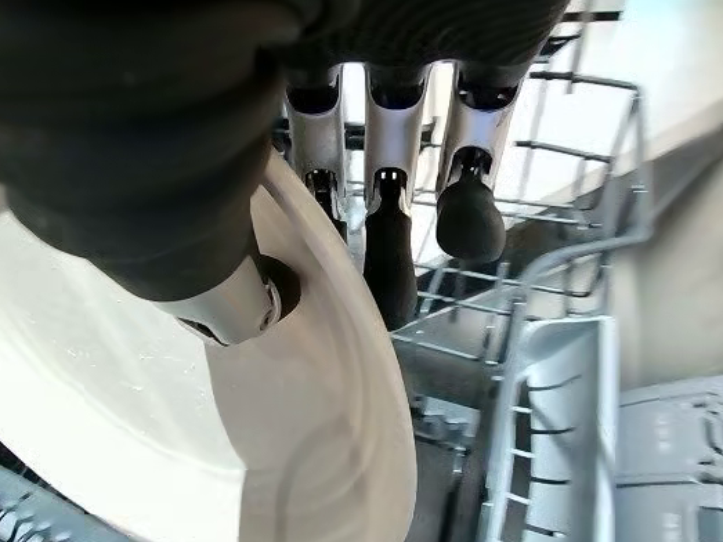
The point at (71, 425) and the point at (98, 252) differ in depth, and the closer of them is the point at (98, 252).
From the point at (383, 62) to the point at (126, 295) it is 0.142 meters.
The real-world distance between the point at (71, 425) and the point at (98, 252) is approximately 0.207 meters.
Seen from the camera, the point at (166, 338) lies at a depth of 0.183 meters.
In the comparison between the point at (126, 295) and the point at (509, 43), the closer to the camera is the point at (509, 43).
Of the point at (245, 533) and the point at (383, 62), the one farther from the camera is the point at (245, 533).
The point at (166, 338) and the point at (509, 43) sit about 0.165 meters from each other.
